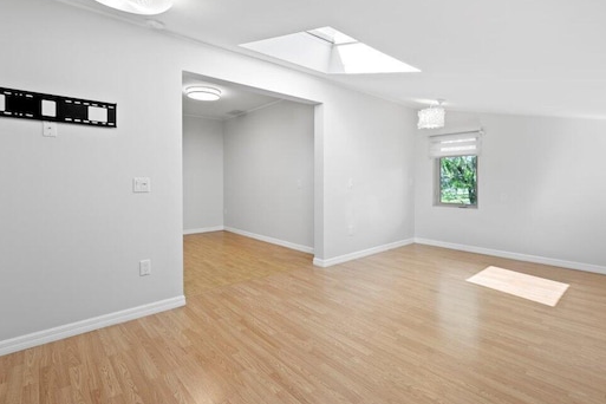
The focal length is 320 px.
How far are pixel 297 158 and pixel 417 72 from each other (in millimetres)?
2542

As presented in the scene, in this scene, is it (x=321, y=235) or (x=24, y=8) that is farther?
(x=321, y=235)

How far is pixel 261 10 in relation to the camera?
223 centimetres

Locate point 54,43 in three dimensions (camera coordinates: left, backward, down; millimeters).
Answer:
(1839, -2325, -1184)

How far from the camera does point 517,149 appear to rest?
469 cm

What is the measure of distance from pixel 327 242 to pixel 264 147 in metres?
2.59

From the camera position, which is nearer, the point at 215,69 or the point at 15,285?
the point at 15,285

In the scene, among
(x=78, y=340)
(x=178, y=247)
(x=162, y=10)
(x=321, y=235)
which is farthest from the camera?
(x=321, y=235)

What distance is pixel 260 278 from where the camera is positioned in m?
3.94

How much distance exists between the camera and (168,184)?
2.97 meters

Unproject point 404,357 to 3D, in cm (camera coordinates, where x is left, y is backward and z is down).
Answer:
(-70, -227, 106)

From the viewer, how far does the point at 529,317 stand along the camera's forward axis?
2.87 meters

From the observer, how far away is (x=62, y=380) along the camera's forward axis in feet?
6.61

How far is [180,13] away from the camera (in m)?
2.39

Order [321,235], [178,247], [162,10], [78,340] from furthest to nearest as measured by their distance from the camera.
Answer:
[321,235] → [178,247] → [78,340] → [162,10]

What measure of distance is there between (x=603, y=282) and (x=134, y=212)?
203 inches

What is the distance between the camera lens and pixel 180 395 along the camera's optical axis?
1891 millimetres

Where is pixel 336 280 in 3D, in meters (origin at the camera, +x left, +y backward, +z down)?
(-0.39, -3.85, 0.92)

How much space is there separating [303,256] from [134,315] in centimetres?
258

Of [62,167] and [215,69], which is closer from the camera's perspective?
[62,167]

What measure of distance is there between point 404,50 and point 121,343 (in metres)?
3.26

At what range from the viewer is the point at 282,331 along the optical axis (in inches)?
103

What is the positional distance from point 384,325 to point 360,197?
2362 mm
